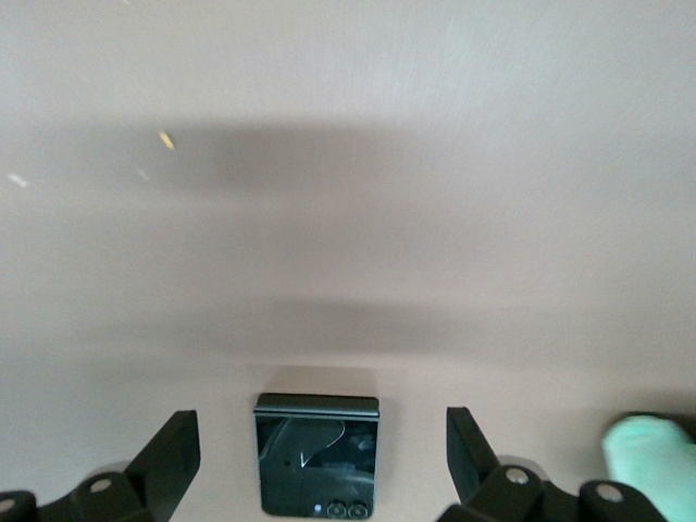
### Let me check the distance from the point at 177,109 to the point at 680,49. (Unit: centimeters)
22 cm

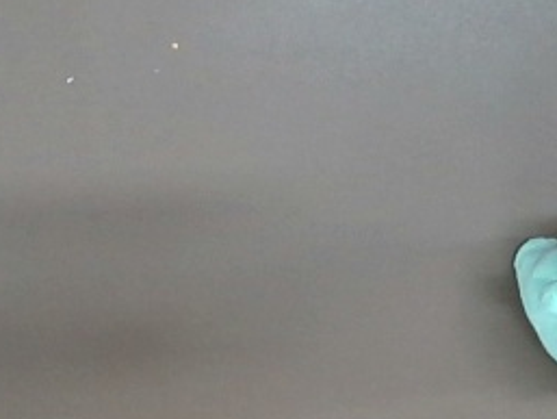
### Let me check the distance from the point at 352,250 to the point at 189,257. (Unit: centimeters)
12 cm

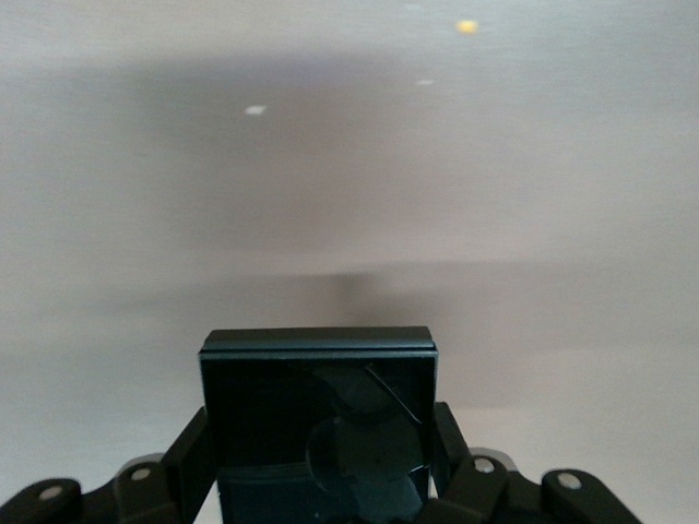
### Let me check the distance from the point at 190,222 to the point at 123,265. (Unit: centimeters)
4 cm

